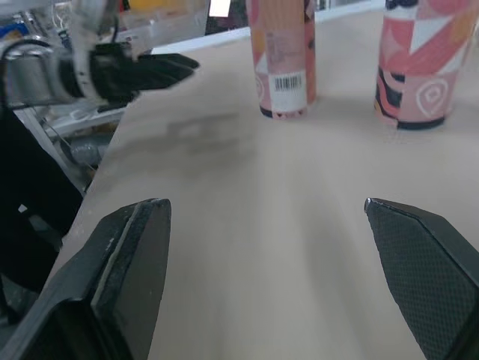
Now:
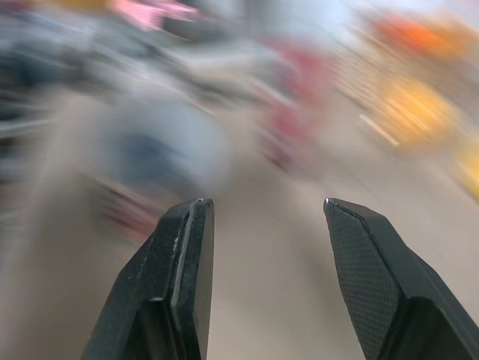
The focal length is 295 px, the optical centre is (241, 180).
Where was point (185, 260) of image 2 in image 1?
on the gripper
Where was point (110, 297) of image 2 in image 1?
on the gripper
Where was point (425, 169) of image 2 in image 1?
out of view
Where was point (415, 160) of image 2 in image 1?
out of view
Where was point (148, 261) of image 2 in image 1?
on the gripper
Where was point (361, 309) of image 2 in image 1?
on the gripper
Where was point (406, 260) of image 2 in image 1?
on the gripper
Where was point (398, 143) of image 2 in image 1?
out of view
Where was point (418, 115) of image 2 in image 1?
out of view
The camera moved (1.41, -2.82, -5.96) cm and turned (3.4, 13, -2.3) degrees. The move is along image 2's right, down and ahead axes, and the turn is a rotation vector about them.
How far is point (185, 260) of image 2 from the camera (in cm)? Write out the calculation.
Match in image 1: it moves with the camera, so can't triangulate
Depth ≈ 6.4 cm
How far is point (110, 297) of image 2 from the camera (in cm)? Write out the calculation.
Match in image 1: it moves with the camera, so can't triangulate
Depth ≈ 5.9 cm
